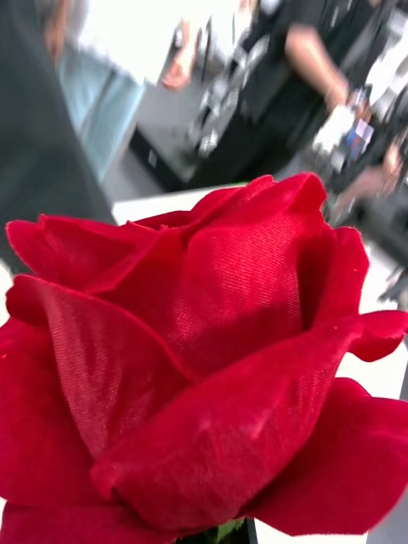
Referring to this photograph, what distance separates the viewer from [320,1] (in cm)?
124.9

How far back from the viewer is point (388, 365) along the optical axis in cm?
87.3

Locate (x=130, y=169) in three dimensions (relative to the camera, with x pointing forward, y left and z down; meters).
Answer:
(2.232, 0.481, -0.689)

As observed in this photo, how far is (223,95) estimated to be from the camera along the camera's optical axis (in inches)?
85.68

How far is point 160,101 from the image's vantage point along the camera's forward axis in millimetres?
3189

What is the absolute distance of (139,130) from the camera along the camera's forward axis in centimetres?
230.0

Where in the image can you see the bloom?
[195,365]

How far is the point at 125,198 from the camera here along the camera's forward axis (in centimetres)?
199.9

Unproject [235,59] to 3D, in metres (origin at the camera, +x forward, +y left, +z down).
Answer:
(2.030, -0.206, -1.312)

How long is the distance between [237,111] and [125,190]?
87.6 centimetres

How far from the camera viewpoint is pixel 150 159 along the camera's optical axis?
7.480 ft

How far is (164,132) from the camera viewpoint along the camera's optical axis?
8.080 ft
